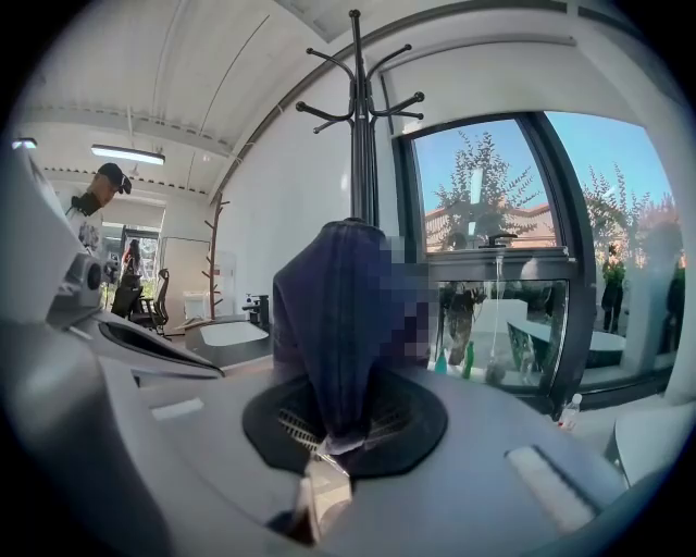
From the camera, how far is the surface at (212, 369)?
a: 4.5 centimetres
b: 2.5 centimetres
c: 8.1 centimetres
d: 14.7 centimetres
c

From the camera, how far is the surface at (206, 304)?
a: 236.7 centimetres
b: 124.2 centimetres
b

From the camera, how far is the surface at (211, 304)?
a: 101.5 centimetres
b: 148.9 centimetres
a

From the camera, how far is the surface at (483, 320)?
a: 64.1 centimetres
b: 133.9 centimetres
a

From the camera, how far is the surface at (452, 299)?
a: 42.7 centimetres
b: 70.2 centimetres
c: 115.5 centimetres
b

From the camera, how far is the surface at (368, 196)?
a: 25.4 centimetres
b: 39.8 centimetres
a

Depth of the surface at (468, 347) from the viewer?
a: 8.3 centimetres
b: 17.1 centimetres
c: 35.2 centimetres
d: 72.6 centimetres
d

